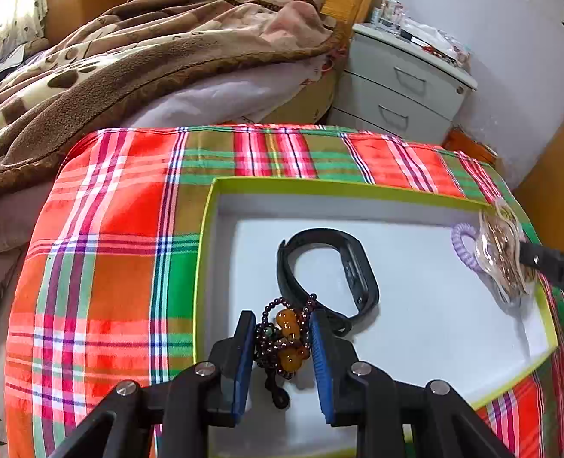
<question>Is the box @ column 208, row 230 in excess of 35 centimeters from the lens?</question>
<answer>no</answer>
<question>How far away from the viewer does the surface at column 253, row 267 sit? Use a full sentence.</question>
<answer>The surface at column 253, row 267 is at a depth of 16 centimeters.</answer>
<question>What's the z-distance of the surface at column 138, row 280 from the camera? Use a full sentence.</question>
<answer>From the viewpoint of this photo, the surface at column 138, row 280 is 14 centimeters away.</answer>
